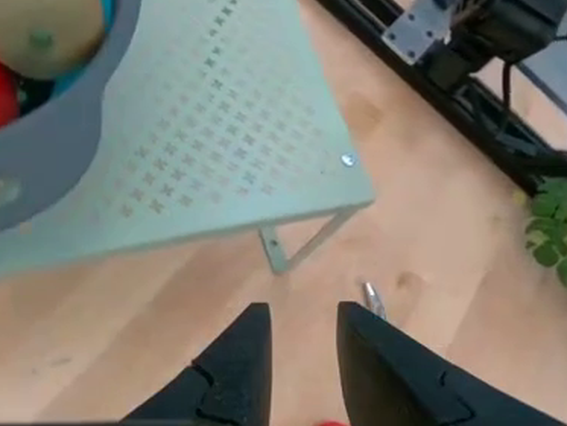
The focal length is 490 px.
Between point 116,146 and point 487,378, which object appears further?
point 487,378

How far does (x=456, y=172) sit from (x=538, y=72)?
256mm

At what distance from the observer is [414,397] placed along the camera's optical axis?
0.066 metres

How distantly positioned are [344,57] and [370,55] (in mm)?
39

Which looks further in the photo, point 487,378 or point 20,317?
point 487,378

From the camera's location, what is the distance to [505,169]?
60.5 centimetres

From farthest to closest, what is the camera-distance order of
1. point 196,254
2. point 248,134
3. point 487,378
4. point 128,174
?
point 487,378, point 196,254, point 248,134, point 128,174

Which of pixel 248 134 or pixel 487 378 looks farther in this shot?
pixel 487 378

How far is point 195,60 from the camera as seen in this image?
0.983ft

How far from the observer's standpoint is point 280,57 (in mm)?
328

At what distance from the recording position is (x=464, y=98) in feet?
2.000

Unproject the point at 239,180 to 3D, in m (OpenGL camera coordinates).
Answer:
(-0.025, 0.018, -0.278)

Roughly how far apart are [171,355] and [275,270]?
11.8 cm

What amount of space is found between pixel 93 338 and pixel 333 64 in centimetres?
39.2

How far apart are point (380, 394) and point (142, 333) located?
0.322 meters

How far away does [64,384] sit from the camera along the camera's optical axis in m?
0.333

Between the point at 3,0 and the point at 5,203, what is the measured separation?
0.077m

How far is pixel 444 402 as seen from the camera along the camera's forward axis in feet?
0.208

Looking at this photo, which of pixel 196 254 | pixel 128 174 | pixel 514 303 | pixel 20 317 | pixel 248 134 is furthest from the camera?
pixel 514 303

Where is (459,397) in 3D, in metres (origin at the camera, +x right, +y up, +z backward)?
(0.023, -0.024, -0.065)

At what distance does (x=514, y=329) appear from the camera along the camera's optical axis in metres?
0.518

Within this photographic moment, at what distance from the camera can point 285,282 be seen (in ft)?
1.430

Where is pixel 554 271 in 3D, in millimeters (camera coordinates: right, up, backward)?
(308, -67, -574)
